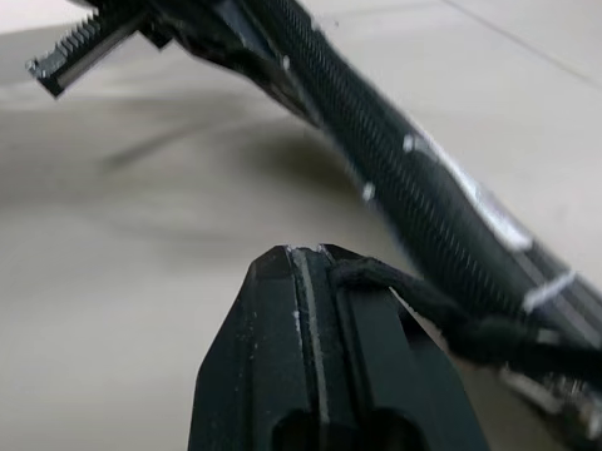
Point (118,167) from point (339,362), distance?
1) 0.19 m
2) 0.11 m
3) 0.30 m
1) 0.19 m
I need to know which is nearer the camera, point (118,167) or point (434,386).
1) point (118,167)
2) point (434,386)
2) point (434,386)
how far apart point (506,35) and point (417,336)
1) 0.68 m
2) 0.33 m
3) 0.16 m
2) 0.33 m
